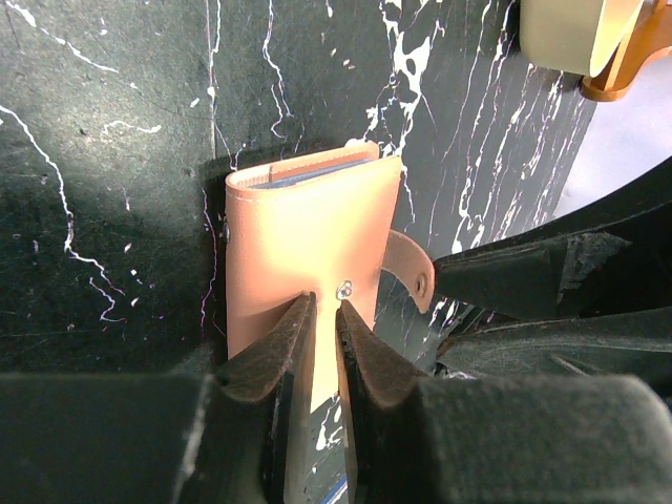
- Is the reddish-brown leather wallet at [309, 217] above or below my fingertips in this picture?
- Above
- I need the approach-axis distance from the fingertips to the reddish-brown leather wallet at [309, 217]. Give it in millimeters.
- About 8 millimeters
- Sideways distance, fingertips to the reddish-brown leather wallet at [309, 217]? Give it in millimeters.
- 4 millimeters left
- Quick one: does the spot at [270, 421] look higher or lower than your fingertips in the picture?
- Lower
